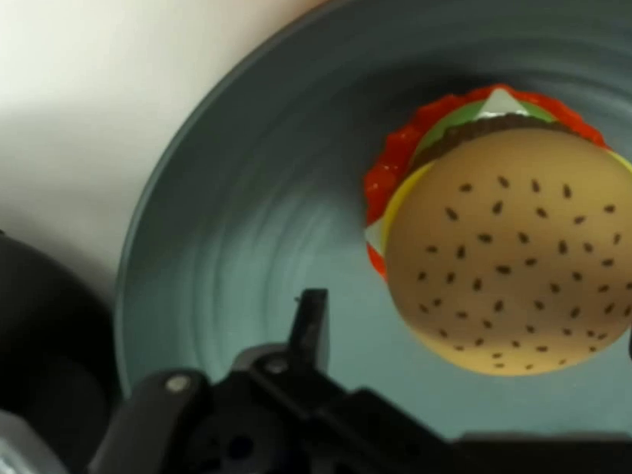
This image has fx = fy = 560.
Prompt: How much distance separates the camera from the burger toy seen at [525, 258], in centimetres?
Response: 12.2 centimetres

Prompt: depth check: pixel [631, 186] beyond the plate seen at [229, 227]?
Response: No

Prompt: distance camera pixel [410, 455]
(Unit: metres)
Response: 0.083 metres

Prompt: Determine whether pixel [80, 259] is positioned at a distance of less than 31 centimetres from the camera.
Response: Yes

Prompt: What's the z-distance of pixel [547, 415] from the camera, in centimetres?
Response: 22.0 centimetres

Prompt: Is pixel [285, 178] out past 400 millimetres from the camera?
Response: No

